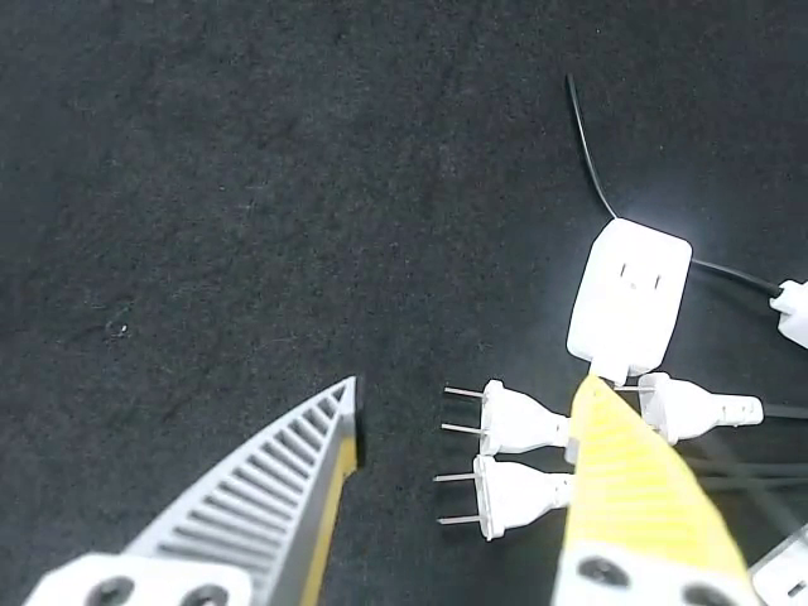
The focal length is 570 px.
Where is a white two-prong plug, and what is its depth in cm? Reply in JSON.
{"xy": [683, 410], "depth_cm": 18.5}
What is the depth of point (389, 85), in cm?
23.7
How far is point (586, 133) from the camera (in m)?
0.23
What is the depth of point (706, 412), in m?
0.19
